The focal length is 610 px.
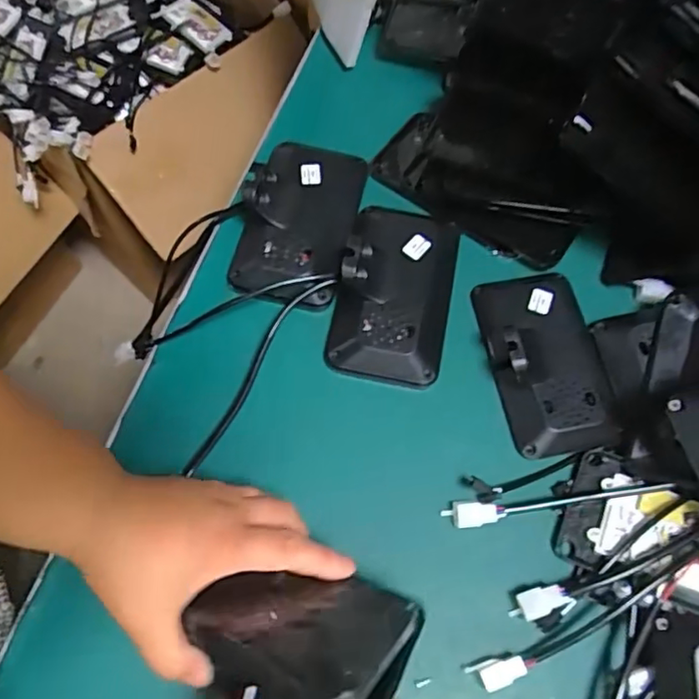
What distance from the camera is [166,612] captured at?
0.337 metres

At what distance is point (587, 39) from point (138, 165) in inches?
28.02

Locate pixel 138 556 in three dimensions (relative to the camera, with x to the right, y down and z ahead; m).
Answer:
(-0.117, 0.115, 0.335)

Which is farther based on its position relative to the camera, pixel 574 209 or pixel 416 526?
pixel 574 209

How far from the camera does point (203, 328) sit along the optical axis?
1.660 ft

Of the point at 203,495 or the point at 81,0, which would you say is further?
the point at 81,0

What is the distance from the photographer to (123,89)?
98.4 centimetres

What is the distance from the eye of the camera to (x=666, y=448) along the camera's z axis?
461 mm

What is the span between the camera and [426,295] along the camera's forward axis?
507 mm

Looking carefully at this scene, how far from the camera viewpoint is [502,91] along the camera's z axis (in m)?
0.531

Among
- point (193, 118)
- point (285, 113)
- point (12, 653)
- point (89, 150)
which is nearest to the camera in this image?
point (12, 653)

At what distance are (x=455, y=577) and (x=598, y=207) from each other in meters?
0.320

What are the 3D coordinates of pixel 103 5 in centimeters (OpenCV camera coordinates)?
(-42.7, -59.6, 105.2)

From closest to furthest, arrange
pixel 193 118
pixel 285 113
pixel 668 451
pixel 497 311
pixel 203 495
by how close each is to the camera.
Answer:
pixel 203 495
pixel 668 451
pixel 497 311
pixel 285 113
pixel 193 118

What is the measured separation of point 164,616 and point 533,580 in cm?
25.6

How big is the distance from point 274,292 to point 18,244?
2.568 ft

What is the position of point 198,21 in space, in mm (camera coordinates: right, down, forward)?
(-257, -560, 1035)

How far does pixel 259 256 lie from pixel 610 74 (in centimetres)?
30.7

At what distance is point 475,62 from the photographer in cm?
54.5

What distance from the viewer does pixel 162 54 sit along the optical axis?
1.018 m

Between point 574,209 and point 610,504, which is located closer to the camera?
point 610,504

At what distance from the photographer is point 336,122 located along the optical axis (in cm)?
77.0

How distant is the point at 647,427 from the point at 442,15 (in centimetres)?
46.5
